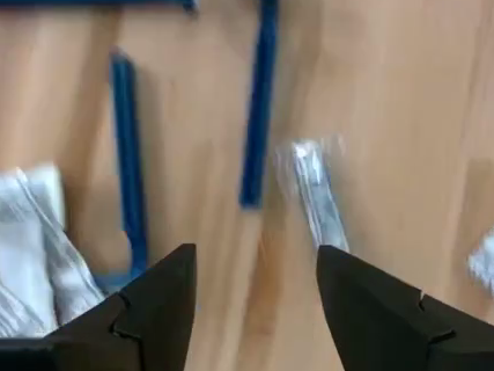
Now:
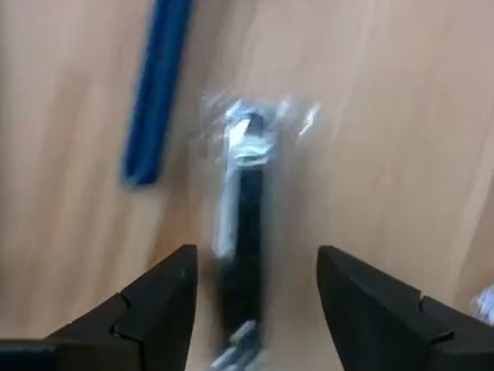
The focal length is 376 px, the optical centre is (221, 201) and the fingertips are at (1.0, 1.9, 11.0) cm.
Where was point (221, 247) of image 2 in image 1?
[300, 249]
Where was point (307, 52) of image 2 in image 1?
[339, 110]
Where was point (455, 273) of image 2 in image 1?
[448, 253]
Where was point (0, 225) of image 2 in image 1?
[164, 242]
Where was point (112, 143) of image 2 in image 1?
[229, 185]
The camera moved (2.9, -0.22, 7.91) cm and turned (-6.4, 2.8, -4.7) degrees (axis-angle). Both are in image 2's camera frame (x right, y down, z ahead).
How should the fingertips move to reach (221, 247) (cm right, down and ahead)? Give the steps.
Same point in image 1: (300, 249)
Lens distortion: small
Corrected for the turn = (300, 249) rotated by (6.4, -2.8, 4.7) degrees = (278, 212)
Disparity in x = 278 − 221 = 57 px
Pixels from centre = 278 − 221 = 57 px
Depth = (focal length × move right − pixels from centre × move ahead) ÷ disparity = (376 × 2.9 − 57 × 7.91) ÷ 57 = (1090.4 − 450.87) ÷ 57 = 639.53 ÷ 57 = 11.2 cm
Right of the camera = (x − centre x) × depth ÷ focal length = (221 − 221) × 11.2 ÷ 376 = 0.0 cm
Down from the camera = (y − centre y) × depth ÷ focal length = (247 − 201) × 11.2 ÷ 376 = 1.4 cm
From the fingertips = (right, down, depth) − fingertips = (0.0, 1.4, 11.2) − (1.0, 1.9, 11.0) = (-1.0, -0.5, 0.2) cm
Between the fingers? yes
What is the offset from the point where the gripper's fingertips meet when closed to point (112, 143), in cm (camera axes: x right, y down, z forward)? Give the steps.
Same point in image 1: (229, 185)
Lens distortion: small
Corrected for the turn = (229, 185) rotated by (6.4, -2.8, 4.7) degrees = (214, 143)
Disparity in x = 214 − 112 = 102 px
Pixels from centre = 214 − 221 = -7 px
Depth = (focal length × move right − pixels from centre × move ahead) ÷ disparity = (376 × 2.9 − (-7) × 7.91) ÷ 102 = (1090.4 − (-55.37)) ÷ 102 = 1145.77 ÷ 102 = 11.2 cm
Right of the camera = (x − centre x) × depth ÷ focal length = (112 − 221) × 11.2 ÷ 376 = -3.2 cm
Down from the camera = (y − centre y) × depth ÷ focal length = (143 − 201) × 11.2 ÷ 376 = -1.7 cm
From the fingertips = (right, down, depth) − fingertips = (-3.2, -1.7, 11.2) − (1.0, 1.9, 11.0) = (-4.2, -3.6, 0.2) cm
Between the fingers? no
